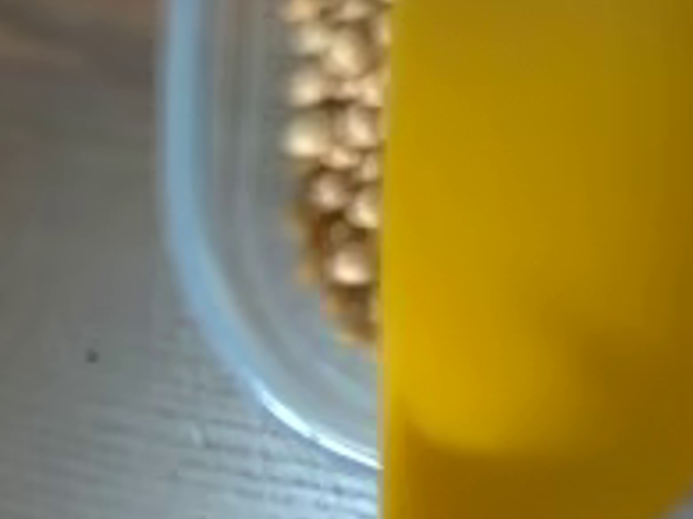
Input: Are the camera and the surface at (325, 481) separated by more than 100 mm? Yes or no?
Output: Yes
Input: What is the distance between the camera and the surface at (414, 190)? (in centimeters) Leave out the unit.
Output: 8.6
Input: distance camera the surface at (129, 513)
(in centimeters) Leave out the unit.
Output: 27.4
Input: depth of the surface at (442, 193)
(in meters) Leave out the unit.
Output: 0.086
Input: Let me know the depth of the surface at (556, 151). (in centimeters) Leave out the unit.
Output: 8.7
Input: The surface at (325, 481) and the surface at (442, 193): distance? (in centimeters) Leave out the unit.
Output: 17.8
